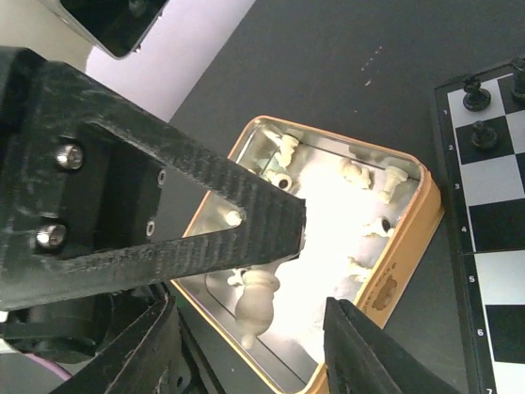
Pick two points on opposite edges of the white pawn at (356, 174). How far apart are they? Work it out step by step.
True size ≈ 2.7 cm
Endpoints: (341, 166), (370, 181)
Size in pixels = √((370 - 341)² + (181 - 166)²) = 33 px
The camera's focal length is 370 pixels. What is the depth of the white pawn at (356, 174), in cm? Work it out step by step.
Distance = focal length · true size / size in pixels = 370 · 2.7 / 33 = 30.3 cm
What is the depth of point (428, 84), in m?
0.317
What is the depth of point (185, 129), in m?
0.538
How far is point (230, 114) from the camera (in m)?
0.480
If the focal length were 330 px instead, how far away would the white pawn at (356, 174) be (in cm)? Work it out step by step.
Distance = focal length · true size / size in pixels = 330 · 2.7 / 33 = 27.0 cm
